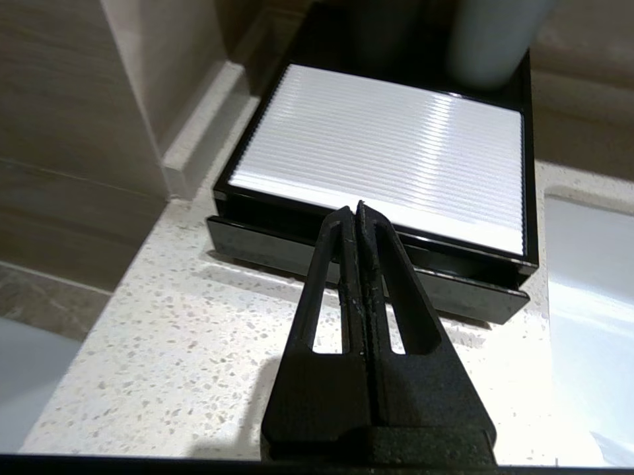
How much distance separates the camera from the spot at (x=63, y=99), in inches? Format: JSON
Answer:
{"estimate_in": 11.4}
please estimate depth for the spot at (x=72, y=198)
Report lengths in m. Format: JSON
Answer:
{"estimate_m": 0.399}
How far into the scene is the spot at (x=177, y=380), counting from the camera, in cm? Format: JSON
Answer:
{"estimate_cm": 27.5}
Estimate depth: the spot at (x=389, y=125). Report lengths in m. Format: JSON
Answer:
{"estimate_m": 0.325}
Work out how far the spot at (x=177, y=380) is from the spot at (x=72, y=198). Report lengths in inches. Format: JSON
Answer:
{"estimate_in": 8.9}
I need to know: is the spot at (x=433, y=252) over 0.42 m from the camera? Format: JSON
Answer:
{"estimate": false}
